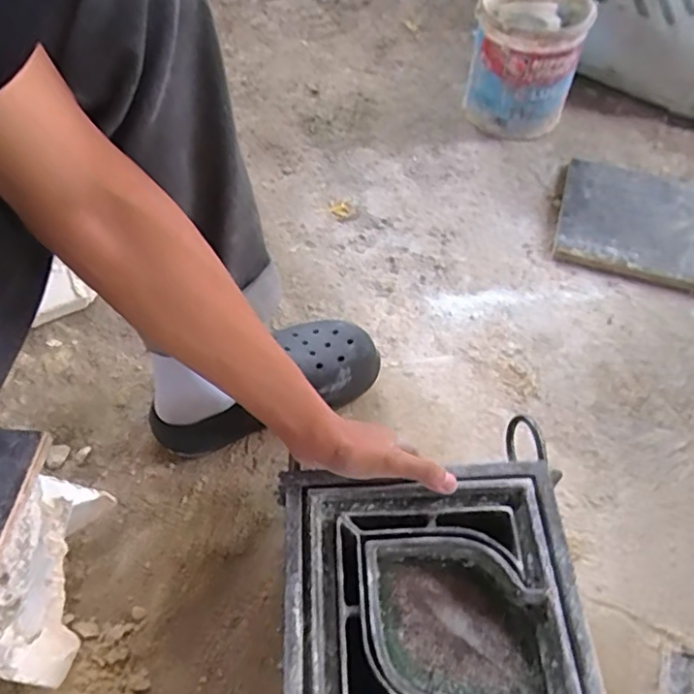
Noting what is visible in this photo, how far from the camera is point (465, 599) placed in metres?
0.477

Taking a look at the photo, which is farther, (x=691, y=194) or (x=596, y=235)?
(x=691, y=194)

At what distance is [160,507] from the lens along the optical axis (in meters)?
0.643

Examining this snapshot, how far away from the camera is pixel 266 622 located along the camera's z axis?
1.867ft

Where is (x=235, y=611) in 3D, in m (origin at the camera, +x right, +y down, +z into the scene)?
(-0.112, 0.265, 0.577)

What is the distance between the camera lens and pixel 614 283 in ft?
2.808

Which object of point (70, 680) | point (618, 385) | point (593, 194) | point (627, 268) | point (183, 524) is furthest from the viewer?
point (593, 194)

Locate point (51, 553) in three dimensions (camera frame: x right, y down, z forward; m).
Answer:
(-0.282, 0.197, 0.546)

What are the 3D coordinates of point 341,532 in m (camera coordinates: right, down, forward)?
(-0.005, 0.155, 0.484)

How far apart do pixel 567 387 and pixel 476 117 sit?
22.42 inches

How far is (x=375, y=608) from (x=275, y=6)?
1.349 metres

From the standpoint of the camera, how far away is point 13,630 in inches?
19.20

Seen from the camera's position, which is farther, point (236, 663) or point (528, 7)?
point (528, 7)

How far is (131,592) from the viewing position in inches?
23.21

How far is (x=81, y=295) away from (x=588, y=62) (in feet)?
3.392

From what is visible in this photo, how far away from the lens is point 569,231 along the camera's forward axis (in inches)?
36.09

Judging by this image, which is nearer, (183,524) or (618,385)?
(183,524)

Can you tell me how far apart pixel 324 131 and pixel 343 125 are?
0.040 m

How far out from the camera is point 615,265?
2.873 ft

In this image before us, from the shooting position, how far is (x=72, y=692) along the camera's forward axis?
0.532 metres

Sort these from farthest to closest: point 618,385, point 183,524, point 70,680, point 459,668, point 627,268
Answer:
point 627,268 → point 618,385 → point 183,524 → point 70,680 → point 459,668

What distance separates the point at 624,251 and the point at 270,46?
82.5 centimetres

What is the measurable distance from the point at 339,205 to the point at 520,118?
0.396 m
